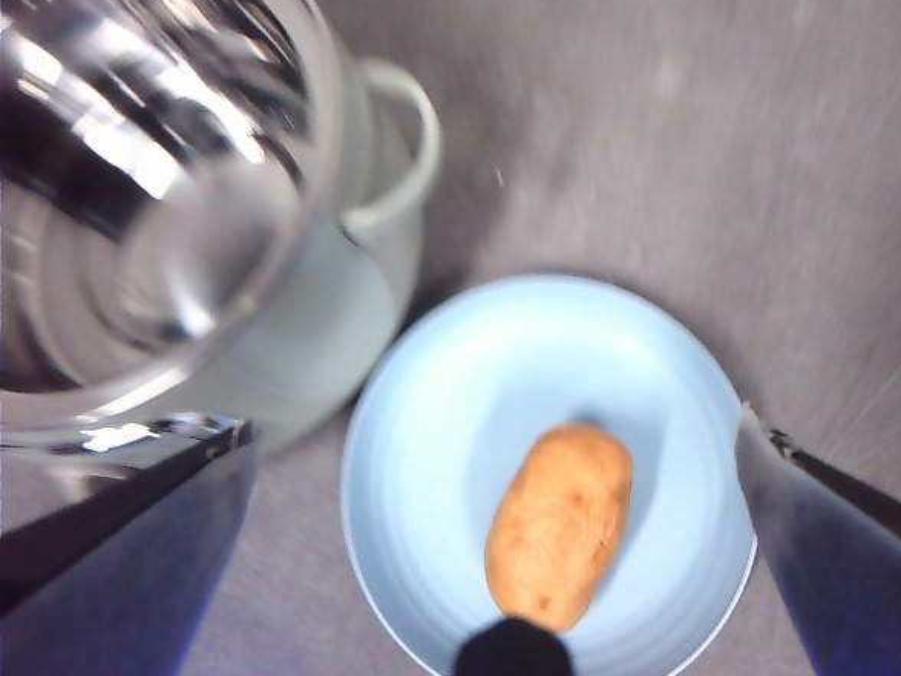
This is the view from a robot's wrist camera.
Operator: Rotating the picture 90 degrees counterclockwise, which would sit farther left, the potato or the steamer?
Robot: the steamer
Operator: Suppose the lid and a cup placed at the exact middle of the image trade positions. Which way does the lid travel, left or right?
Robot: right
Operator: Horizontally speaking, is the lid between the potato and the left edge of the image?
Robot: yes
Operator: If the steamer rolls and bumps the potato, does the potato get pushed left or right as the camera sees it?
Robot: right
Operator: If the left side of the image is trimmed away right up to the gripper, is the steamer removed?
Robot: yes
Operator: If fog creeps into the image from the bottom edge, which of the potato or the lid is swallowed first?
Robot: the potato
